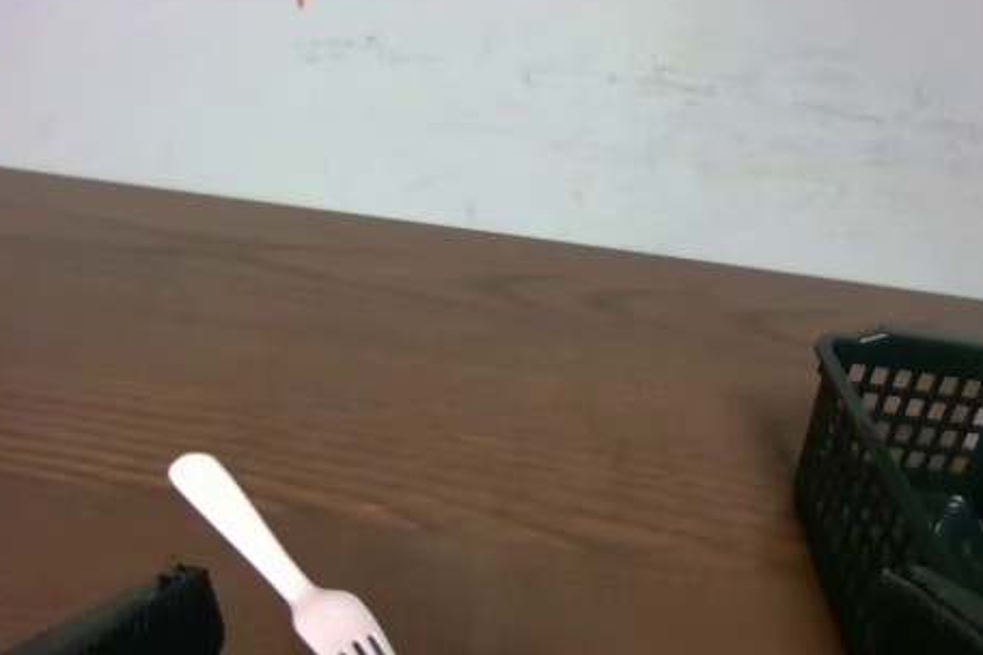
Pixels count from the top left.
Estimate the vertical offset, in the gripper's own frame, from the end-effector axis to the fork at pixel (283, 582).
In gripper coordinates, the vertical correction needed to align with the fork at pixel (283, 582) is 13 centimetres down.

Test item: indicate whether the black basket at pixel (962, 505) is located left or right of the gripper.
Going by the photo, right.

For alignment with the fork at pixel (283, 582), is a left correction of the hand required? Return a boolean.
True

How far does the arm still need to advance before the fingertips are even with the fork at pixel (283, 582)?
It's 14 centimetres.

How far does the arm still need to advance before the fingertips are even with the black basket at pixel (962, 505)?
Roughly 23 centimetres ahead of the tips.

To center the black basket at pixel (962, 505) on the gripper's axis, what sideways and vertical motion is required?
Move the gripper 23 centimetres right and 16 centimetres down.

